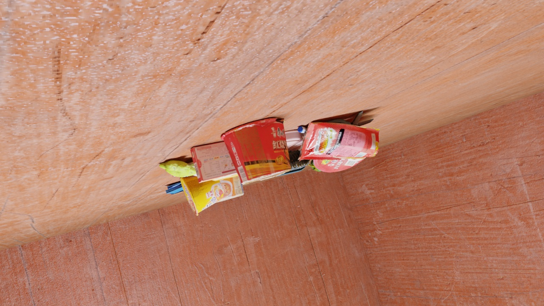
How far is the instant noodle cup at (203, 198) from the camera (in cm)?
131.3
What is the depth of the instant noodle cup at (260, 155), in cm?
80.8
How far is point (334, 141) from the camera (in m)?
0.984
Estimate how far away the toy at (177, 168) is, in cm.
94.6
